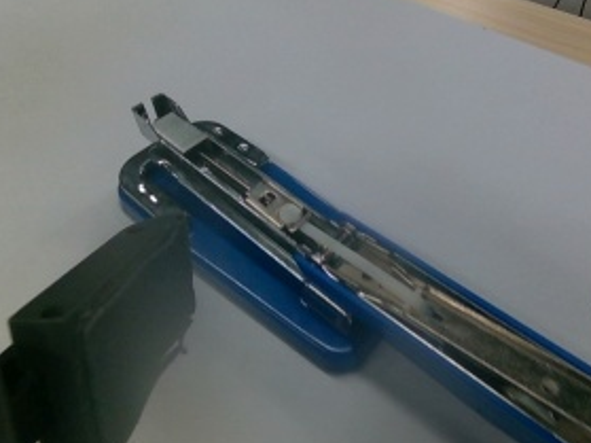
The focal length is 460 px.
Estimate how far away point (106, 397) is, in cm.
6.0
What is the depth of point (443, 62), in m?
0.28
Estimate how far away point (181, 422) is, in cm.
14.6
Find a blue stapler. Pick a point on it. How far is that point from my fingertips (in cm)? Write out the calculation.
Where the fingertips would meet: at (391, 227), depth ≈ 11.2 cm
Blue stapler: at (329, 282), depth ≈ 14.7 cm
Ahead = object depth - fingertip depth = 14.7 - 11.2 = 3.5 cm
Right of the fingertips ≈ -1.7 cm
Down from the fingertips ≈ 2.0 cm
Total distance = √(ahead² + right² + down²) = √(3.5² + (-1.7)² + 2.0²) = 4.4 cm
